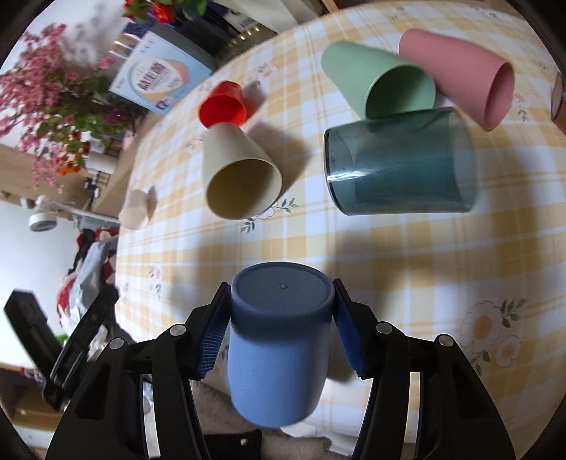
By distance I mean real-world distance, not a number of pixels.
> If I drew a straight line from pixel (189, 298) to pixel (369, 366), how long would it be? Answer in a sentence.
Pixel (189, 298) and pixel (369, 366) sit about 26 centimeters from each other.
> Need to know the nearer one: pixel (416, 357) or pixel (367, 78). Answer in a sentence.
In the depth comparison of pixel (416, 357) and pixel (367, 78), the closer one is pixel (416, 357).
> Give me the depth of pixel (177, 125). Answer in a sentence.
In this image, the depth of pixel (177, 125) is roughly 41 centimeters.
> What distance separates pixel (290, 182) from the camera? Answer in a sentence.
Along the camera's viewing axis, pixel (290, 182) is 21 centimeters out.
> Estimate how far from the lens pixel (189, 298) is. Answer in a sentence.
Measured from the camera, pixel (189, 298) is 27 centimeters away.
